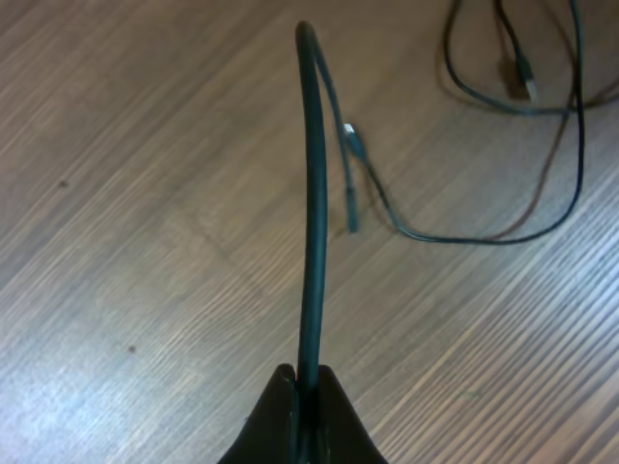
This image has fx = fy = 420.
The spot at (553, 67) is how far from the camera, in metres?

0.306

How far is the spot at (405, 440) from me, looking through this camera, in metres?

0.312

What's the depth to the spot at (204, 355), in metres?

0.305

